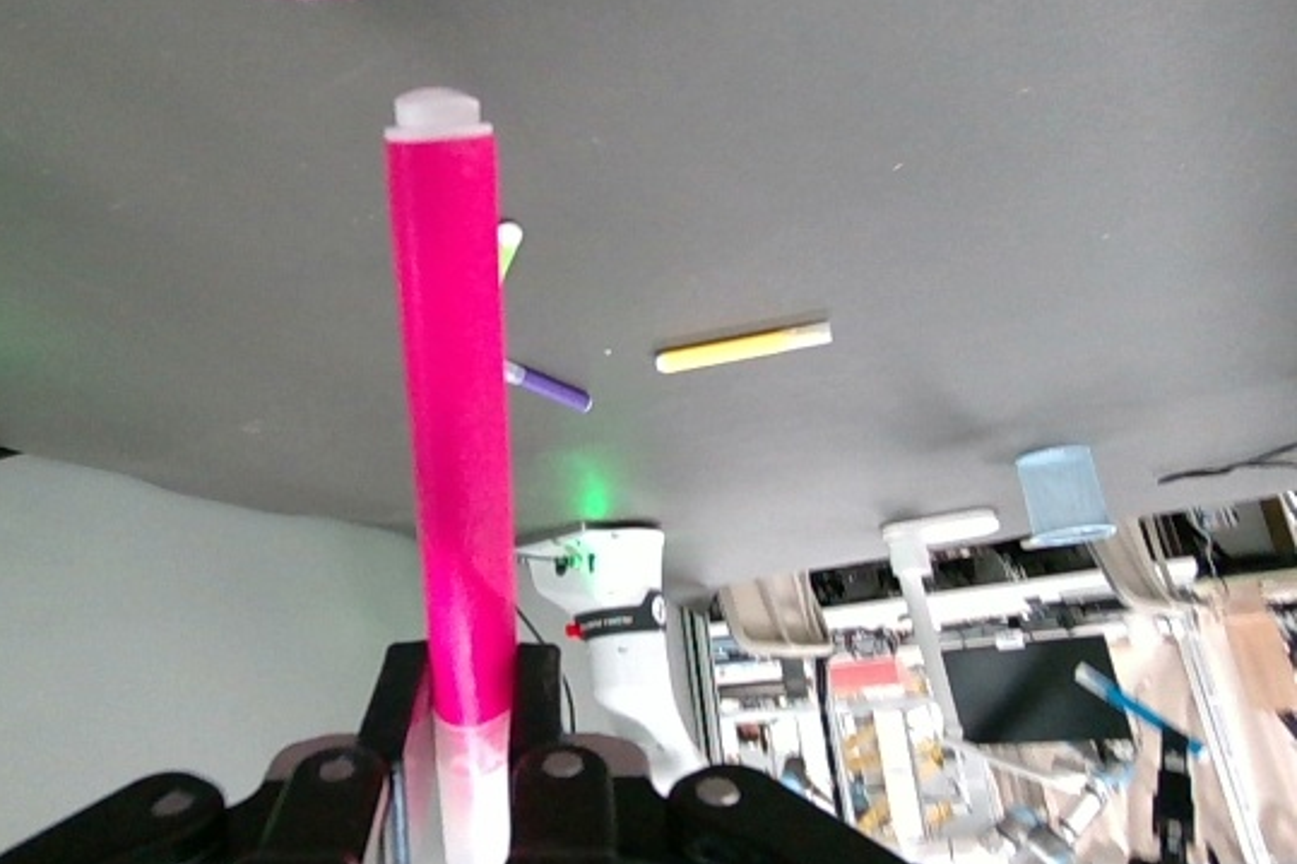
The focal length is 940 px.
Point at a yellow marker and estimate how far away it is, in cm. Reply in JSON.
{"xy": [739, 350], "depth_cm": 70.6}
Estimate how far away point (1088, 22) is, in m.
0.403
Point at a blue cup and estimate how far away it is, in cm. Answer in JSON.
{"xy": [1069, 494], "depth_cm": 108.1}
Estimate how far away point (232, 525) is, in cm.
102.9
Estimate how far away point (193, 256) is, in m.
0.537
